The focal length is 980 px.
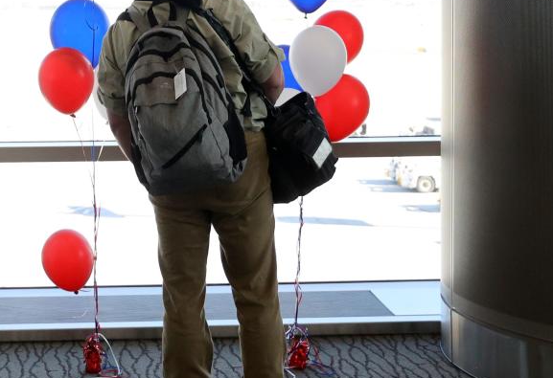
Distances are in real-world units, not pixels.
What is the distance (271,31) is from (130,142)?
6.06 ft

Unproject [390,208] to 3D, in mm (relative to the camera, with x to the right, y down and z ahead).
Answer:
(577, 97, 4988)

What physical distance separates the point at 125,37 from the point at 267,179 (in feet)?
2.09

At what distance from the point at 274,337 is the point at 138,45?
3.45 ft

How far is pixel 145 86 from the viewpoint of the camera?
2767 mm

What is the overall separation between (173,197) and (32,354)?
57.0 inches

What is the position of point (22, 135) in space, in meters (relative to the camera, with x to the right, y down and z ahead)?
(-1.24, -0.26, 4.72)

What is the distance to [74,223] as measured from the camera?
15.8ft

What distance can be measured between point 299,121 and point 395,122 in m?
1.96

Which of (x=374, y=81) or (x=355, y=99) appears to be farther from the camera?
(x=374, y=81)

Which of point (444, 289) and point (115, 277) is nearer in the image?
point (444, 289)

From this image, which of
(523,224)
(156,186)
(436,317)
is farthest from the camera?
(436,317)

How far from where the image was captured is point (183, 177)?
2.80 m

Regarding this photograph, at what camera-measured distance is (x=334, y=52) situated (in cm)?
353

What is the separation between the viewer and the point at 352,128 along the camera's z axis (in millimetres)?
3820

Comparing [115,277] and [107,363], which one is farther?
[115,277]

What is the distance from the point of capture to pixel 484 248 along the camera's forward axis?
3.73 m

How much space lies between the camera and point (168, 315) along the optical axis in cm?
318

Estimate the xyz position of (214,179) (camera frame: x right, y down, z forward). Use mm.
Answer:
(-180, -28, 2813)

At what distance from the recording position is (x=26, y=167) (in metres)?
4.70

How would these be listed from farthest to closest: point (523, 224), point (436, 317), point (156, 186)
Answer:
point (436, 317)
point (523, 224)
point (156, 186)

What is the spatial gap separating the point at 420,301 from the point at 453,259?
31.8 inches

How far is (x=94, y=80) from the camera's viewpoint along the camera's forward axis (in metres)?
3.73
